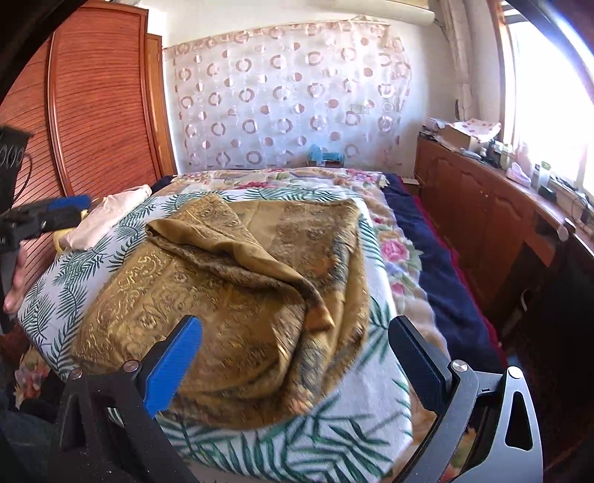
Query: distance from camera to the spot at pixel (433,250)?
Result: 75.9 centimetres
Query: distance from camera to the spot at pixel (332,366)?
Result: 17.6 centimetres
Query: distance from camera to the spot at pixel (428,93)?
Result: 147.4 centimetres
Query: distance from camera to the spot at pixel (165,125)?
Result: 175.3 centimetres
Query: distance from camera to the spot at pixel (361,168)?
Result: 200.7 centimetres
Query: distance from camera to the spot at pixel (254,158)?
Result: 203.0 centimetres
